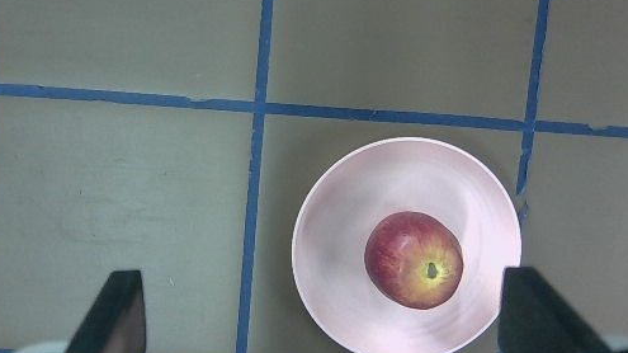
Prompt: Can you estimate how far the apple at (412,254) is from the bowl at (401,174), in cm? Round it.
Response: 9 cm

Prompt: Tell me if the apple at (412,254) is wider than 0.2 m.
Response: no

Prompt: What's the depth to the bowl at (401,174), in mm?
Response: 519 mm

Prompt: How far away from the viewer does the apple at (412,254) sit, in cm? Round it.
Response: 46 cm

